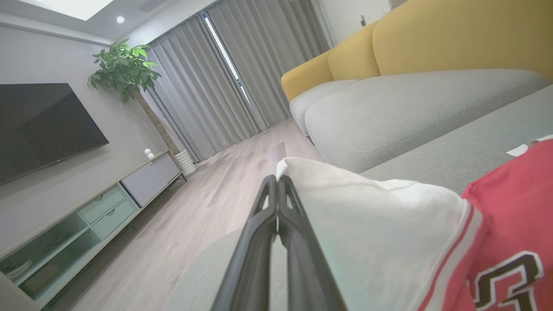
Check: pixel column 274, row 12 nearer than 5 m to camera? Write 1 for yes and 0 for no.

1

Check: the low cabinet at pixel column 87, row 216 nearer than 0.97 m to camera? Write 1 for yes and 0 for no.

0

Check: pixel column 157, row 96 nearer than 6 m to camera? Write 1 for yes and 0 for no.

1

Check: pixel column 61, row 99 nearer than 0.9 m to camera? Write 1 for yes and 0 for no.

0

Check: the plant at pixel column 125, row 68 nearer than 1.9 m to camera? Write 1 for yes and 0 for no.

0

